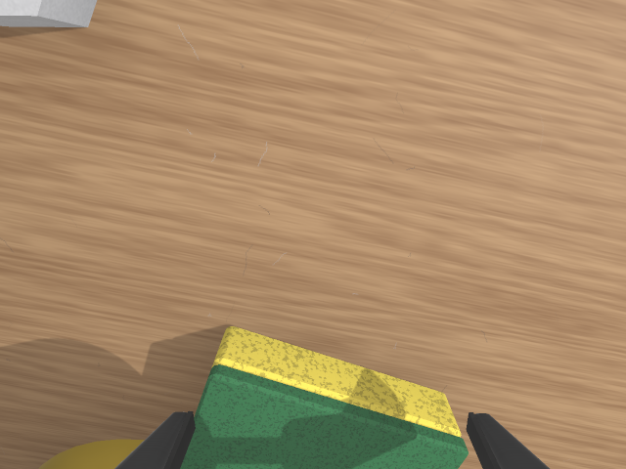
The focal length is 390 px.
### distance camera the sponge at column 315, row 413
118 mm

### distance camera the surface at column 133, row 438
159 mm

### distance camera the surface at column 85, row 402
152 mm

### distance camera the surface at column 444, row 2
100 mm

